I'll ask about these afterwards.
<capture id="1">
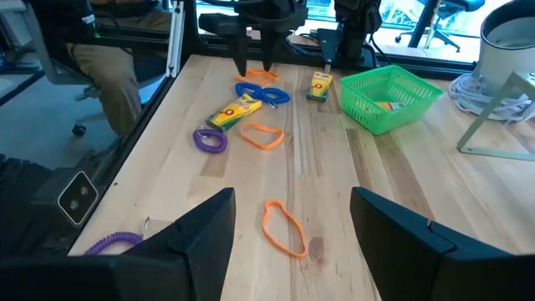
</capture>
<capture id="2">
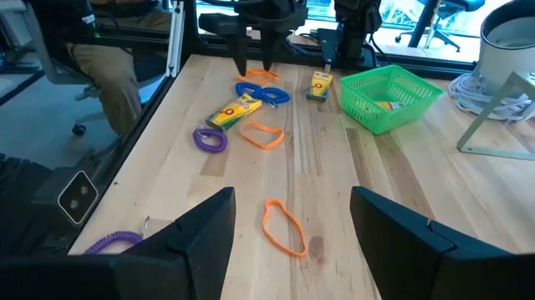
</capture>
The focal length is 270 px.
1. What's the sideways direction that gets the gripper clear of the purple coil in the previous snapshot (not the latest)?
right
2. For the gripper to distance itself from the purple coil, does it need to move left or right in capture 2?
right
